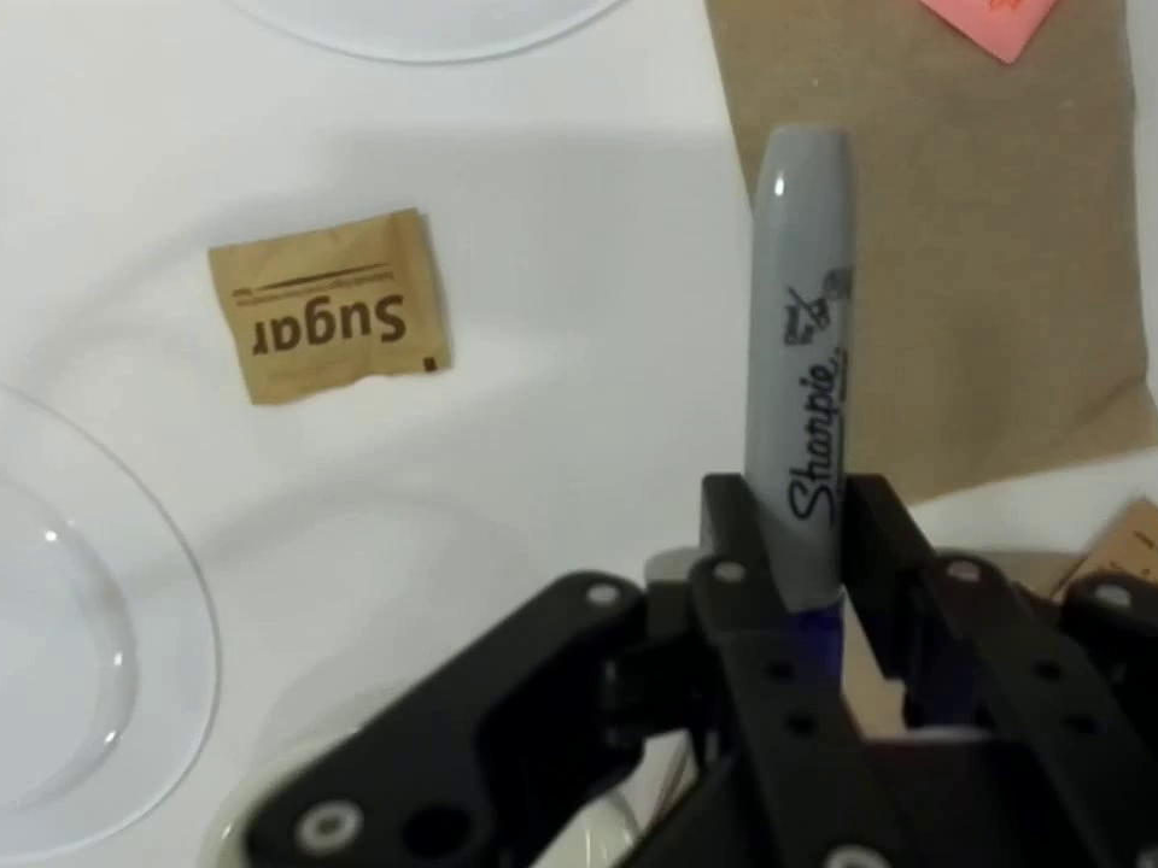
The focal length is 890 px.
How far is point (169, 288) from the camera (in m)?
0.257
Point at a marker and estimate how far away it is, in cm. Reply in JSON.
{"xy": [800, 363], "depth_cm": 15.3}
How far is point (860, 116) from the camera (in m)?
0.245
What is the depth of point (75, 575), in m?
0.284
